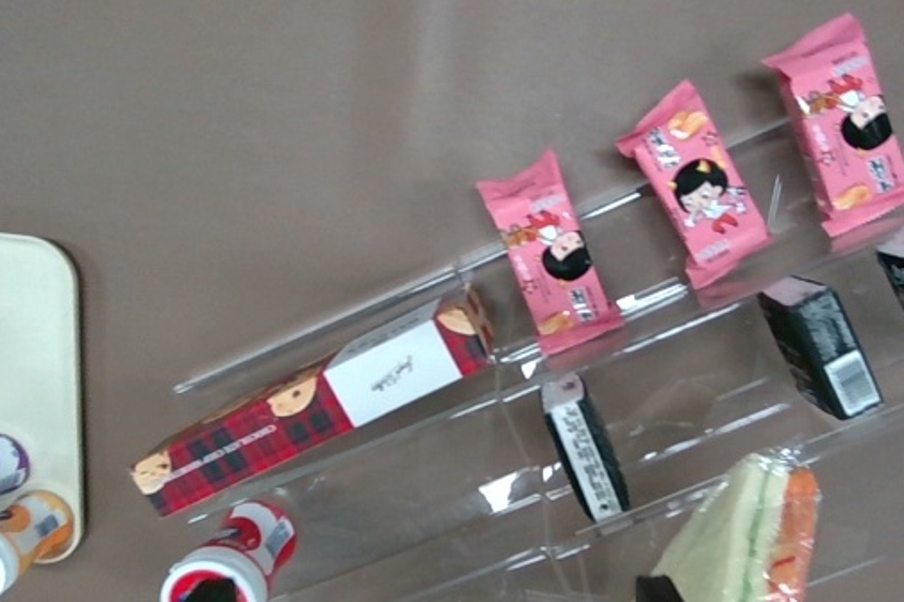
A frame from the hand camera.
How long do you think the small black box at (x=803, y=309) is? 8.4 cm.
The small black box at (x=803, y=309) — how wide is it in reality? My estimate is 4.2 cm.
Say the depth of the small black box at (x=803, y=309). Maybe 36.0 cm.
